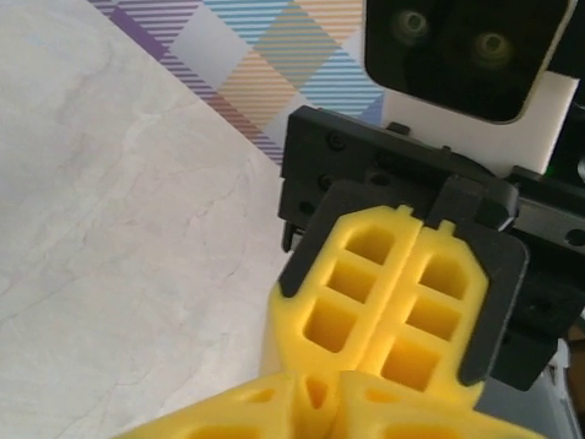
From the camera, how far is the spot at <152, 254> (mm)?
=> approx. 444 millimeters
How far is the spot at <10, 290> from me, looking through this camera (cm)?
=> approx. 34.3 centimeters
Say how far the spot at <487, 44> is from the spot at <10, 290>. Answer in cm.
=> approx. 35.0 centimeters
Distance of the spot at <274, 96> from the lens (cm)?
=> approx. 70.9 centimeters
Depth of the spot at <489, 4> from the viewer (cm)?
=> approx. 9.7 centimeters
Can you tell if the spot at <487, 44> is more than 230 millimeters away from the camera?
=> no
